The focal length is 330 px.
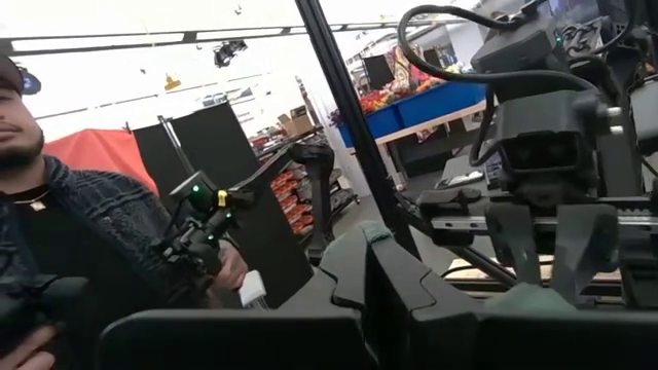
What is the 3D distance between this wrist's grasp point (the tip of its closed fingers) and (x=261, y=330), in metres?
0.078

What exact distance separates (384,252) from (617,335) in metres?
0.053

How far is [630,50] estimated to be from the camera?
0.449m

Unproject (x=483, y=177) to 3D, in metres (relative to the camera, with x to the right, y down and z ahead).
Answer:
(0.485, -0.029, 1.054)

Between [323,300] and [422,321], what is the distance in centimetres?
1.8

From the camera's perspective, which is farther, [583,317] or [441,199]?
[441,199]

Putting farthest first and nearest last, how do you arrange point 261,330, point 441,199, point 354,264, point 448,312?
point 441,199 → point 354,264 → point 448,312 → point 261,330

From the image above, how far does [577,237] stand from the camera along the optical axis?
199mm

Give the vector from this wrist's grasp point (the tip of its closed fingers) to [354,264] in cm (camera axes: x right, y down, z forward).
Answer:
(-0.5, 0.0, -3.2)

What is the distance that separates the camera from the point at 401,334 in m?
0.066

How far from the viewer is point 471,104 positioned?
6.185 ft

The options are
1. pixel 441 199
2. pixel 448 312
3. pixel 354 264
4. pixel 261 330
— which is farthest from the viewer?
pixel 441 199

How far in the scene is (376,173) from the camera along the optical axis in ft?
2.049

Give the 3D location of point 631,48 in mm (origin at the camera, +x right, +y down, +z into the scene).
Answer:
(410, -188, 451)

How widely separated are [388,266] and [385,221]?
1.927 ft

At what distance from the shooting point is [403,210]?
642 millimetres

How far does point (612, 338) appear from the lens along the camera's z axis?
1.34 inches

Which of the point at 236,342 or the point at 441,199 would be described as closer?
the point at 236,342

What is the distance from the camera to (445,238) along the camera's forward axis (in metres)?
0.300

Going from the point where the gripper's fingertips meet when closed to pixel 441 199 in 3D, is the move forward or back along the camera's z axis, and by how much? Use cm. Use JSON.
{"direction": "forward", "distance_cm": 18.5}

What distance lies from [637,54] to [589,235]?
0.426 meters

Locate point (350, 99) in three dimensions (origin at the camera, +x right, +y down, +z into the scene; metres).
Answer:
(0.034, -0.155, 0.593)

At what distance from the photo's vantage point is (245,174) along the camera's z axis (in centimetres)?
250.0

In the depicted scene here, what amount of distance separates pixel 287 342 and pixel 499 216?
0.244m

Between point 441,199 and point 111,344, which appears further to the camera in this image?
point 441,199
